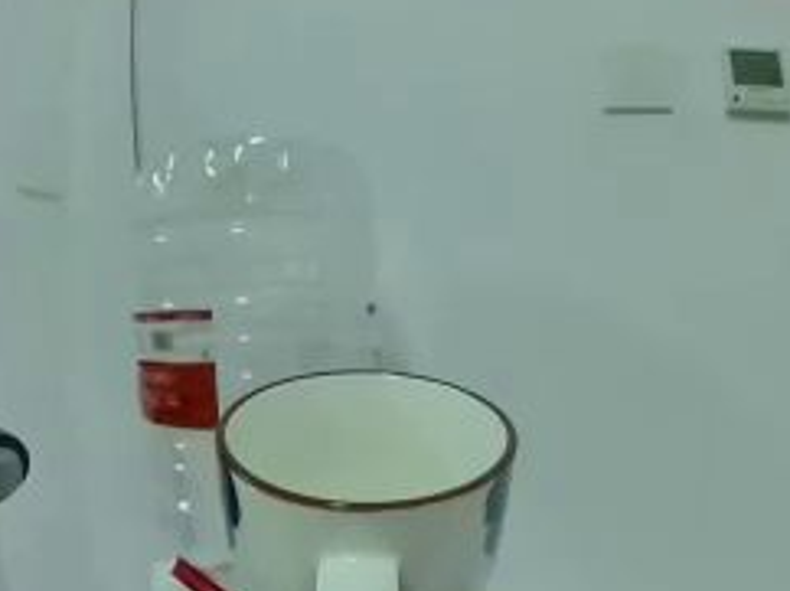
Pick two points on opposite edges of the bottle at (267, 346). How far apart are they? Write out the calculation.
Physical size ≈ 21.9 cm
Edges: (135, 357), (382, 338)
Size in the image = √((382 − 135)² + (357 − 338)²) = 248 px
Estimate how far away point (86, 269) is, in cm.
82.6
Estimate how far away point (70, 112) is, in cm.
80.3
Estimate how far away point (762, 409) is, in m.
0.478
